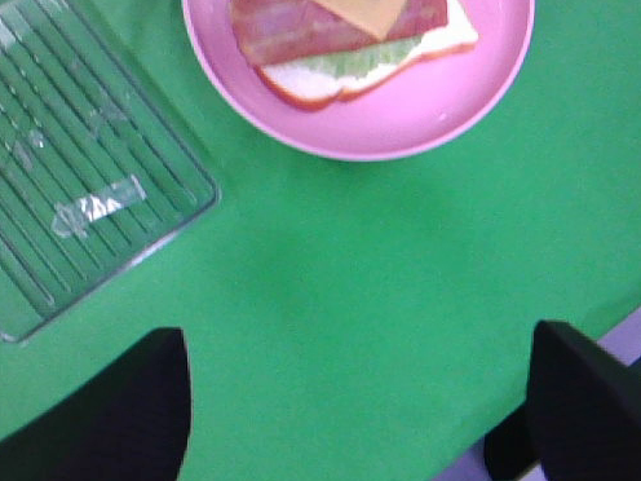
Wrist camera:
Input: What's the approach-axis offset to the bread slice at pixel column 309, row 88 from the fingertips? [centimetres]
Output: 27.7 cm.
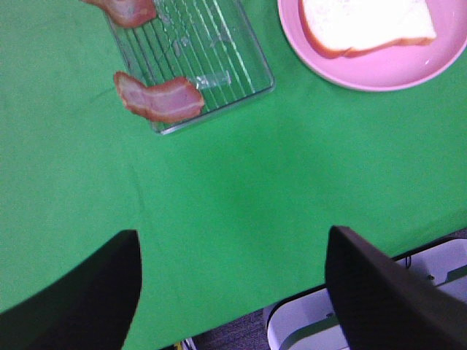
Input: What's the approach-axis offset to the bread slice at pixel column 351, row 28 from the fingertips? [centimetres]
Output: 30.7 cm.
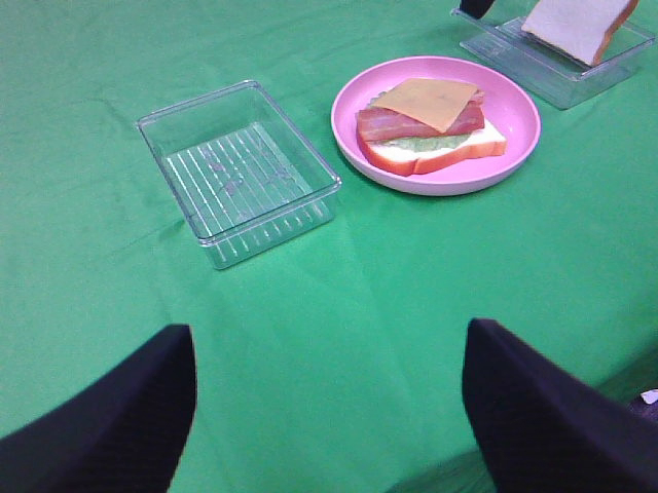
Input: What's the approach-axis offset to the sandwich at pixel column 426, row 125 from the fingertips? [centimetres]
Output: 40.8 cm.
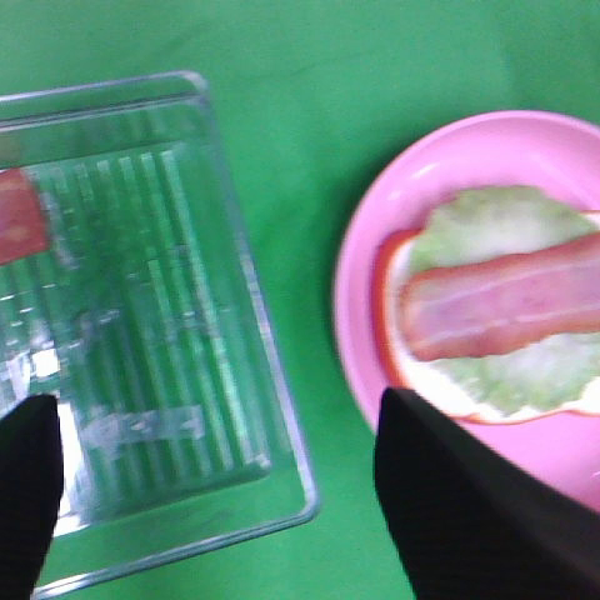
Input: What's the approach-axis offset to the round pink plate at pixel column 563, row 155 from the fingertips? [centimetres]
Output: 22.5 cm.
